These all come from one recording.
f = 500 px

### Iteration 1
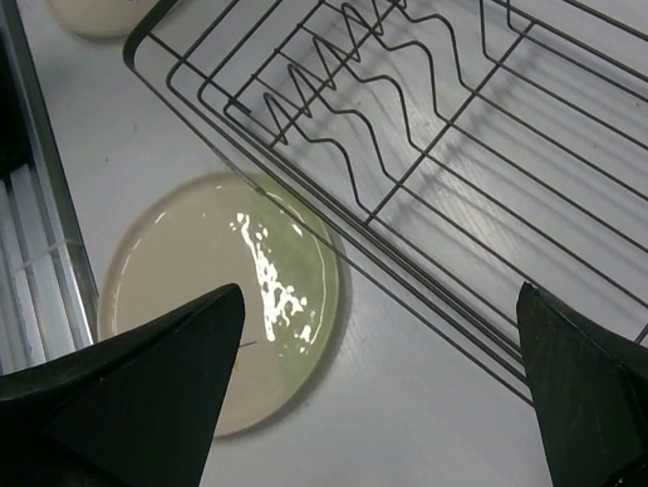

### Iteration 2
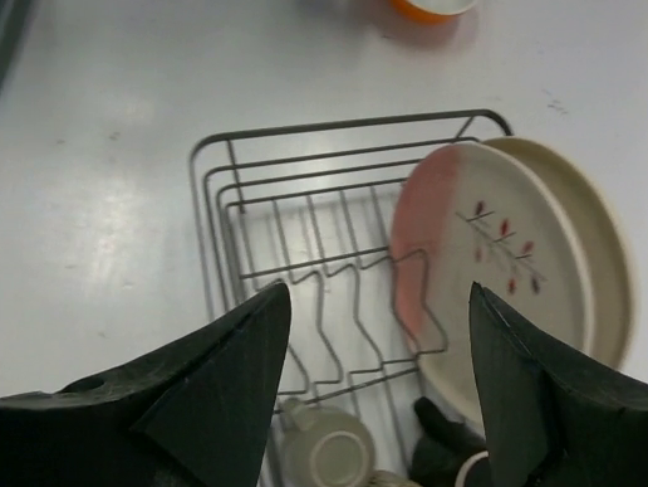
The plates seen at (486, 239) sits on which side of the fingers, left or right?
Right.

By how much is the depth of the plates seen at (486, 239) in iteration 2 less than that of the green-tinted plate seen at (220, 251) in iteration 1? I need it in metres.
0.056 m.

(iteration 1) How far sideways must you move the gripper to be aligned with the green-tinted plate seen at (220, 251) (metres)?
0.140 m left.

